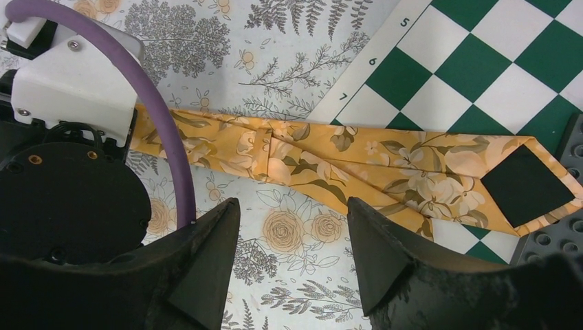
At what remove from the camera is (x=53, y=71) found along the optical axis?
0.494ft

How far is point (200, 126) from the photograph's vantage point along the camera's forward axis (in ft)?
0.925

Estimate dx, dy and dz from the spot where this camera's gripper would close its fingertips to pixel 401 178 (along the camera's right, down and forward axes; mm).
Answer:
(85, -10, 85)

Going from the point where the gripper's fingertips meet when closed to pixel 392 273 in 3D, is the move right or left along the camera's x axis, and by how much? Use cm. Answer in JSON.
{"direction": "right", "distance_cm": 2.8}

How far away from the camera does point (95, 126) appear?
0.552 ft

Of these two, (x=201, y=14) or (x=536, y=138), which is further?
(x=201, y=14)

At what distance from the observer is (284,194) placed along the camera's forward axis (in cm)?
27.5

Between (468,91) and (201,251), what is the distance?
0.223 meters

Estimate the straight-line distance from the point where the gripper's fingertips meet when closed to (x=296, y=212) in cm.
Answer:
12.4

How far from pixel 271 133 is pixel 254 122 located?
0.078 ft

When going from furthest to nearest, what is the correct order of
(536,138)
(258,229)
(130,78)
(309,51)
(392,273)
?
(258,229), (309,51), (536,138), (130,78), (392,273)

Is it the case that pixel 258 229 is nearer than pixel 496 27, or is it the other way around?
pixel 496 27

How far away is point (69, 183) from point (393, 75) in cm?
22.4

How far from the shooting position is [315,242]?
267 millimetres

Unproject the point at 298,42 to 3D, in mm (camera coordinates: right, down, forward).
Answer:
(3, -110, 261)

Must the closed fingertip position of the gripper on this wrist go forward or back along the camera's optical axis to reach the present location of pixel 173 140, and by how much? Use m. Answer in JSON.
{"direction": "back", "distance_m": 0.040}

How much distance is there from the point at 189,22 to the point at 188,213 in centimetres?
25.2

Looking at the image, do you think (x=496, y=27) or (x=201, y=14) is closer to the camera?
(x=496, y=27)

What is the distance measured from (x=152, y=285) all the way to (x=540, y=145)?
24.5cm

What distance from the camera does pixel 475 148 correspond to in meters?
0.217

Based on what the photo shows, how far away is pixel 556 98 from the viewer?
0.207 metres

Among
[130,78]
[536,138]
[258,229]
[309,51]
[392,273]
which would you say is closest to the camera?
[392,273]

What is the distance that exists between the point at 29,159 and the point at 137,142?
202 millimetres

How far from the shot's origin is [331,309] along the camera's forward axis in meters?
0.267

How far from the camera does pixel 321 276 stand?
0.268 metres

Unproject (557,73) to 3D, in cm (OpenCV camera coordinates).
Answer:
(18.4, -6.6, 20.6)

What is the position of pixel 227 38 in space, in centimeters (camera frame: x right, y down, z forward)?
(-6.4, -12.4, 28.1)
